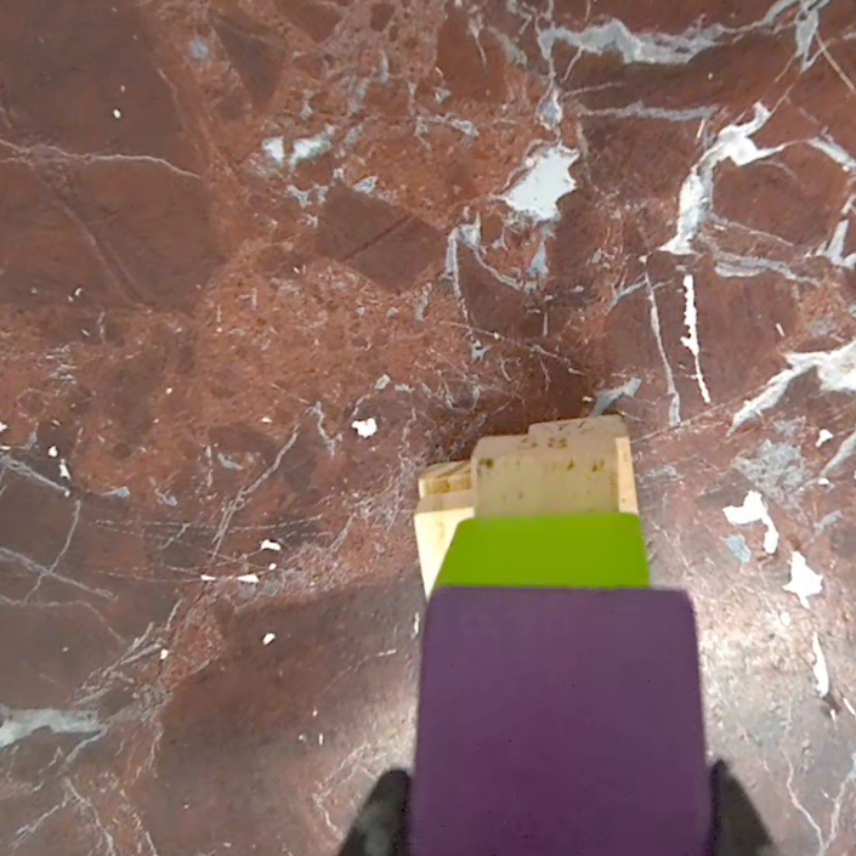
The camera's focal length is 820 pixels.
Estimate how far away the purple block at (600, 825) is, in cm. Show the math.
Actual size: about 2.9 cm
Endpoints: (409, 825), (710, 825)
Size in the image = 710 - 409 = 301 px
Distance = focal length * actual size / size in the image = 820 * 2.9 / 301 = 7.9 cm
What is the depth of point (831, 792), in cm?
23.6
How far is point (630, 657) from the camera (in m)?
0.087
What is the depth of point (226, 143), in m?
0.218
